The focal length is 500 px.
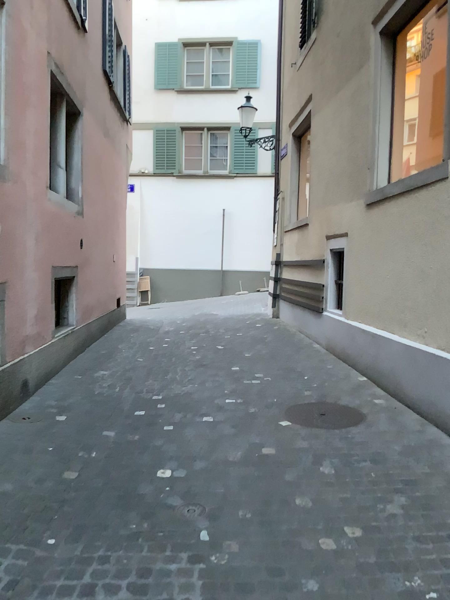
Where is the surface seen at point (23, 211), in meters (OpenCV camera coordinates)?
(-1.72, -0.71, 4.28)

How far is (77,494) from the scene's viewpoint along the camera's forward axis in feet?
9.53

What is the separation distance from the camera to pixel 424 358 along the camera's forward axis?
14.2 feet

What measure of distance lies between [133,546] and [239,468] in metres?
1.01

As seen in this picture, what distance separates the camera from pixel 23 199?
4.28m

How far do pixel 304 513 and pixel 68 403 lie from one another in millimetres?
2613

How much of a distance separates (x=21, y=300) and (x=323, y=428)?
2753 millimetres

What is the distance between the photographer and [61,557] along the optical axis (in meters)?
2.31

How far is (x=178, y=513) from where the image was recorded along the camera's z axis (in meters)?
2.72

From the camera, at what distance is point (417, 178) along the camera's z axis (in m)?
4.50

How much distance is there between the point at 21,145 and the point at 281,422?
322 centimetres

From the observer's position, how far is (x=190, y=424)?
411 centimetres

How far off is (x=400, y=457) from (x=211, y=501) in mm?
1395

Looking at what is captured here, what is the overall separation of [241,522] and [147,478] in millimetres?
770

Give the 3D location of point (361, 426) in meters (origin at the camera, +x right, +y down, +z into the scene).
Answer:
(1.09, 1.06, 3.96)

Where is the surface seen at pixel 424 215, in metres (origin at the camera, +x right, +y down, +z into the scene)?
(1.78, -0.69, 4.44)

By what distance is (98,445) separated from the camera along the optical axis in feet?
11.9

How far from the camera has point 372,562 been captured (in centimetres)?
228
